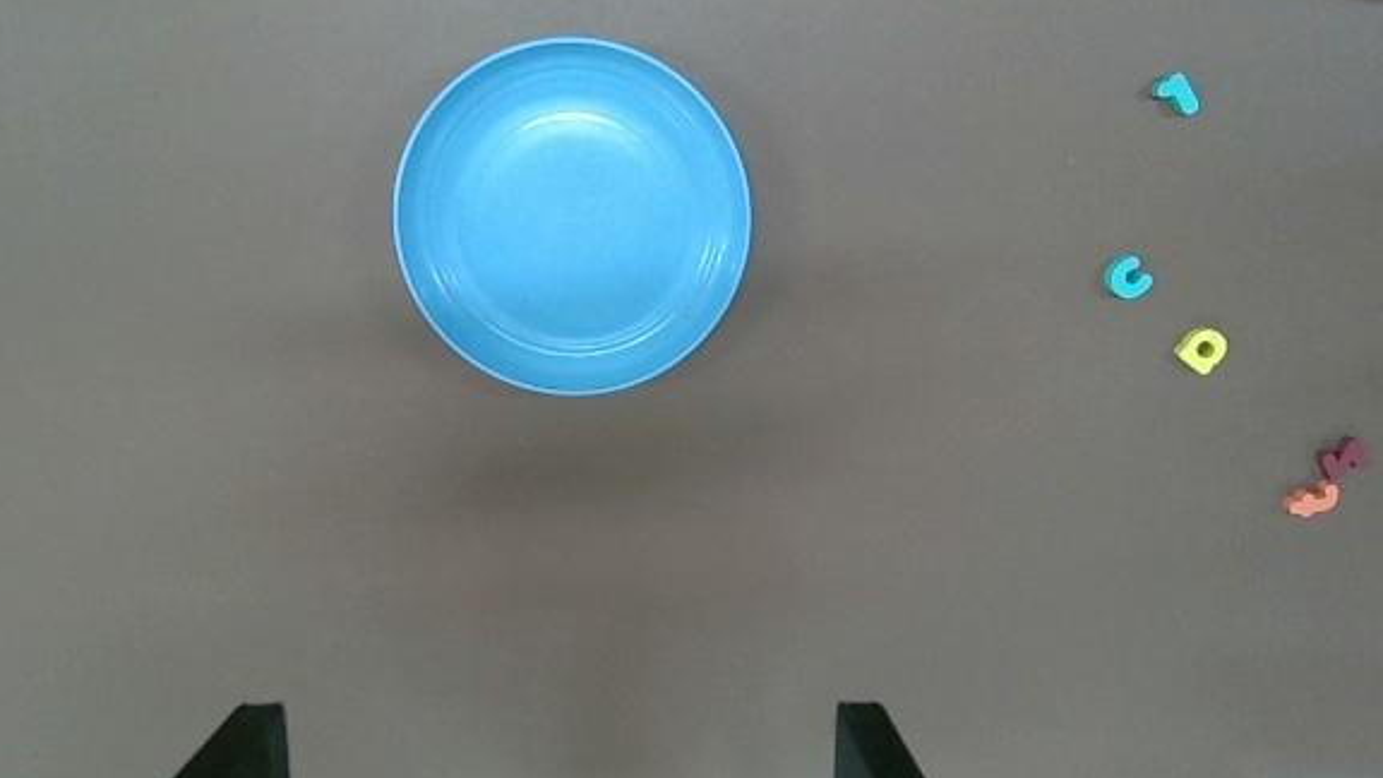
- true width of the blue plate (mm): 196
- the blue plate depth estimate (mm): 530
